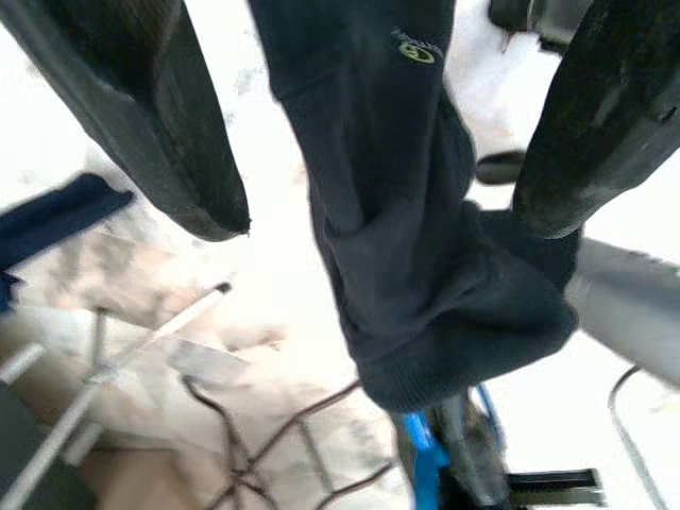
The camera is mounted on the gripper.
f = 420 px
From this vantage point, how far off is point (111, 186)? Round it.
about 102 centimeters
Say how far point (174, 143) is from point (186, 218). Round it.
about 2 centimeters
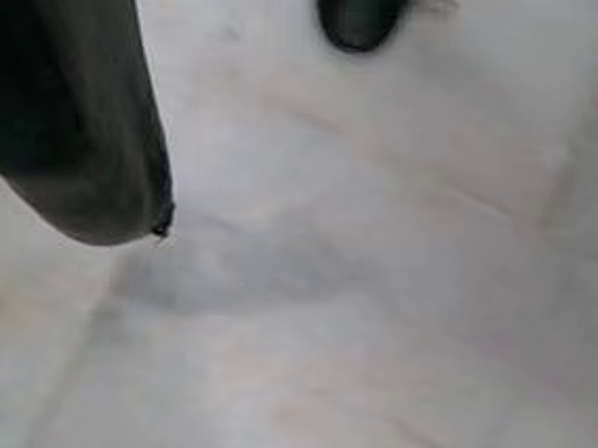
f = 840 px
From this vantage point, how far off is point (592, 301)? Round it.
about 64 centimeters
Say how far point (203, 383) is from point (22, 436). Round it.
about 14 centimeters
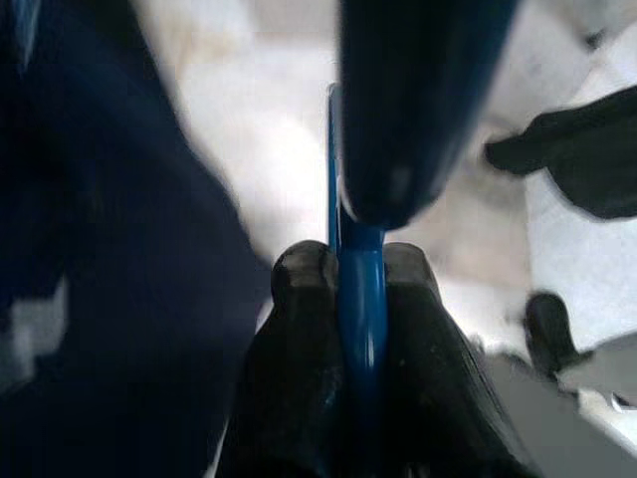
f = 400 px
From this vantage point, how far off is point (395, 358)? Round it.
about 6 centimeters
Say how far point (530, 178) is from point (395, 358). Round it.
about 70 centimeters
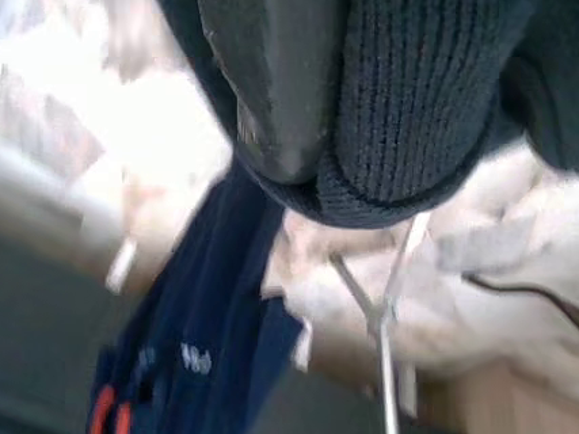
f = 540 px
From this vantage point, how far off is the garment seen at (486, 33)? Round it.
about 6 centimeters
